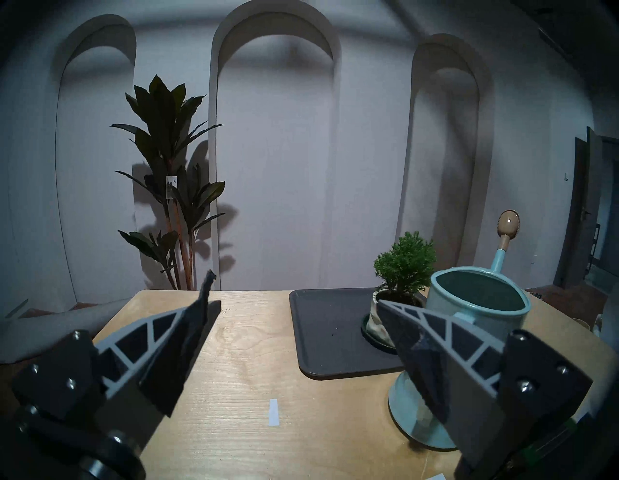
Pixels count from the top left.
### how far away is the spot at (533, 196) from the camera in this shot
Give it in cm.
181.0 centimeters

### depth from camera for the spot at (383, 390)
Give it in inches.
13.6 inches

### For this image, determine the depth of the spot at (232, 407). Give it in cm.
30.7 centimeters

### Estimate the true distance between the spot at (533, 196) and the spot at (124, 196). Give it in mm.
3422 millimeters

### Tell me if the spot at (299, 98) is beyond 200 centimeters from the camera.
no

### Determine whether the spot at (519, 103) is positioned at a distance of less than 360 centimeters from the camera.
yes

